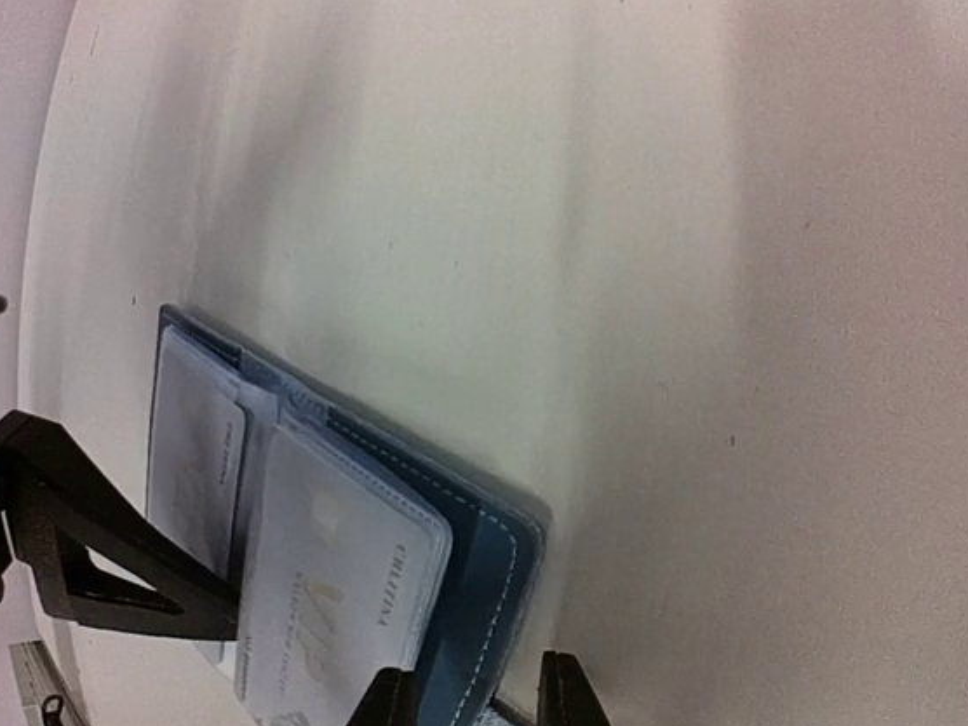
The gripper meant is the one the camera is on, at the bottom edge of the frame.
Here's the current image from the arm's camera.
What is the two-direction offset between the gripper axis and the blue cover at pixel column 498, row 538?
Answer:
Right 7 mm, up 22 mm.
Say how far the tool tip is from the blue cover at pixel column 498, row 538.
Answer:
28 mm.
